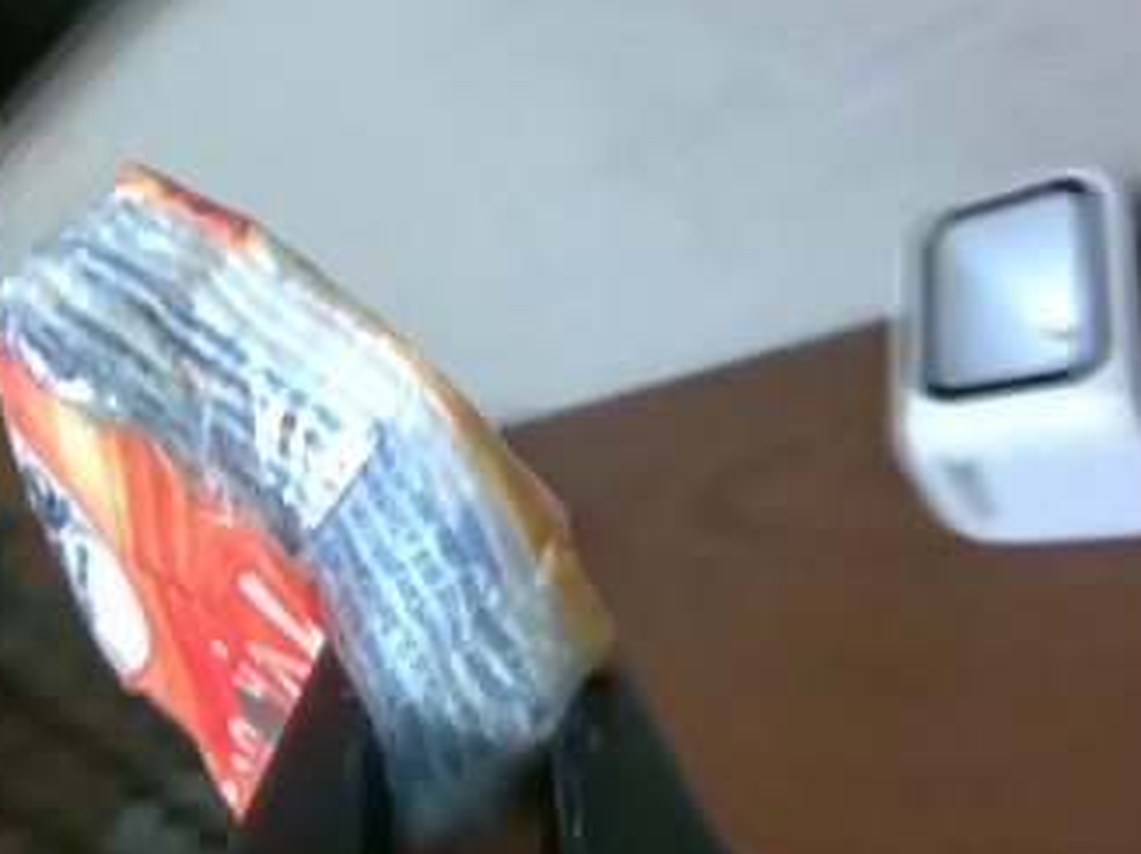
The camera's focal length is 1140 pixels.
Q1. Hey, how wide's the snack bag @ (285, 495)?
1) 60 mm
2) 42 mm
A1. 1)

Q2. Tell me the distance from the viewpoint to the white barcode scanner.
1) 392 mm
2) 215 mm
A2. 1)

